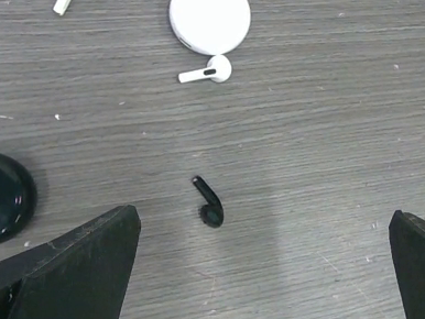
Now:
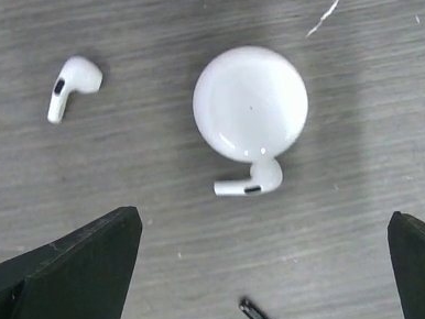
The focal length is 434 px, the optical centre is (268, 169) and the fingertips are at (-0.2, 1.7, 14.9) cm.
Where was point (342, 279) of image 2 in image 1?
[277, 165]
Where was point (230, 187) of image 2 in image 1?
[191, 73]
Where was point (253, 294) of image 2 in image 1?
[204, 174]
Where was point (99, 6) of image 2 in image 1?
out of view
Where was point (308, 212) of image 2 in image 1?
[249, 107]
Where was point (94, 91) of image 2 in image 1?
out of view
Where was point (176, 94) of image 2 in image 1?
[154, 9]
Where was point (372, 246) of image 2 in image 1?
[299, 139]
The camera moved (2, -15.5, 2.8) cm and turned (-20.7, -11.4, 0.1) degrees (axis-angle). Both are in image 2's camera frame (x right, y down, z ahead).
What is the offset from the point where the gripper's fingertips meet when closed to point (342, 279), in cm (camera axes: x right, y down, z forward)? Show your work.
Same point in image 1: (277, 165)
Lens distortion: small
With the camera's turn undone = (277, 165) rotated by (20.7, 11.4, -0.1) degrees = (370, -3)
Disparity in y = -3 − 279 = -282 px
Pixels from centre = -3 − 169 = -172 px
Depth = (focal length × move down − pixels from centre × move ahead) ÷ disparity = (434 × (-15.5) − (-172) × 2.8) ÷ (-282) = (-6727 − (-481.6)) ÷ (-282) = -6245.4 ÷ (-282) = 22.1 cm
Right of the camera = (x − centre x) × depth ÷ focal length = (342 − 268) × 22.1 ÷ 434 = 3.8 cm
Down from the camera = (y − centre y) × depth ÷ focal length = (279 − 169) × 22.1 ÷ 434 = 5.6 cm
From the fingertips = (right, down, depth) − fingertips = (3.8, 5.6, 22.1) − (-0.2, 1.7, 14.9) = (4.0, 3.9, 7.2) cm
Is that point where the fingertips would close? no
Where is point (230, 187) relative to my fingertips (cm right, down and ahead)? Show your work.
Same point in image 1: (191, 73)
Lens distortion: small
With the camera's turn undone = (191, 73) rotated by (20.7, 11.4, -0.1) degrees = (273, -112)
Disparity in y = -112 − 187 = -299 px
Pixels from centre = -112 − 169 = -281 px
Depth = (focal length × move down − pixels from centre × move ahead) ÷ disparity = (434 × (-15.5) − (-281) × 2.8) ÷ (-299) = (-6727 − (-786.8)) ÷ (-299) = -5940.2 ÷ (-299) = 19.9 cm
Right of the camera = (x − centre x) × depth ÷ focal length = (230 − 268) × 19.9 ÷ 434 = -1.7 cm
Down from the camera = (y − centre y) × depth ÷ focal length = (187 − 169) × 19.9 ÷ 434 = 0.8 cm
From the fingertips = (right, down, depth) − fingertips = (-1.7, 0.8, 19.9) − (-0.2, 1.7, 14.9) = (-1.5, -0.9, 5.0) cm
Is that point where the fingertips would close? no
